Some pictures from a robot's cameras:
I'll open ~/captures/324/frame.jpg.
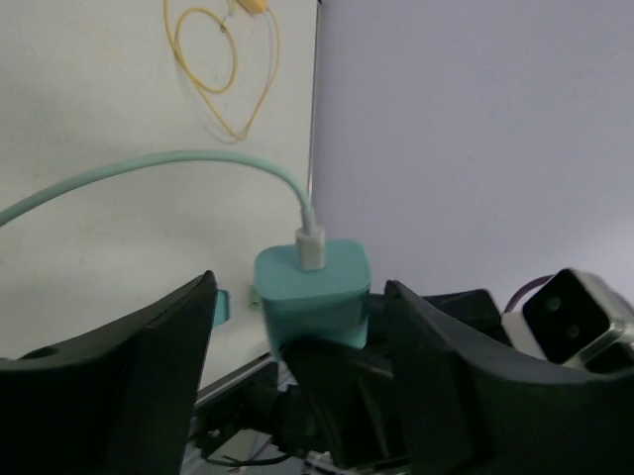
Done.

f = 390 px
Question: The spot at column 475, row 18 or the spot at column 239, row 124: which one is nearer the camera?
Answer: The spot at column 239, row 124

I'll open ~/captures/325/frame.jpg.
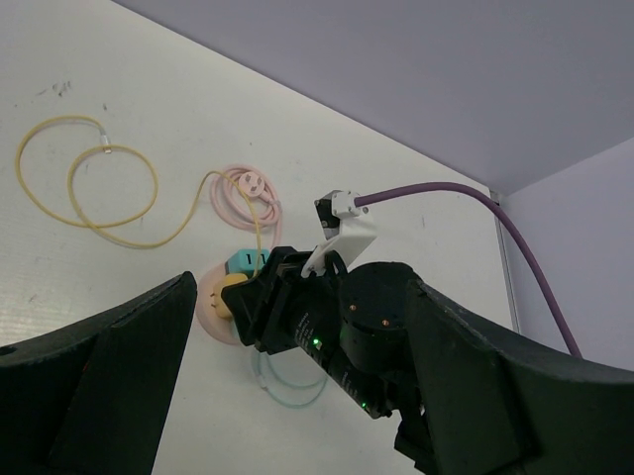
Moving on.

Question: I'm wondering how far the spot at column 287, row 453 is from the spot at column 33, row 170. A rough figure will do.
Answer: 43 centimeters

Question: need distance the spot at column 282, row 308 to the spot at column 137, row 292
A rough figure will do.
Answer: 20 centimeters

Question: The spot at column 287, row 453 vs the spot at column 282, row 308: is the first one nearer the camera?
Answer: Nope

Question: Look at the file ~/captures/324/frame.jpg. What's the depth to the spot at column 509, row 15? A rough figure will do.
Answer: 68 centimeters

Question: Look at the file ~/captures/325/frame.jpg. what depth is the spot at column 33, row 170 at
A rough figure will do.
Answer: 42 centimeters

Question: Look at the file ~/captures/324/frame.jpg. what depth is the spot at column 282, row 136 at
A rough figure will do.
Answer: 65 centimeters

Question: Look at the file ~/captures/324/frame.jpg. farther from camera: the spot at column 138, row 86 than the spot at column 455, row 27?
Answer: Nope

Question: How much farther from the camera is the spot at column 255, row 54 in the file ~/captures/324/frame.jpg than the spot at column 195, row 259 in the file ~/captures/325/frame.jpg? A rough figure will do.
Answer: 8 centimeters

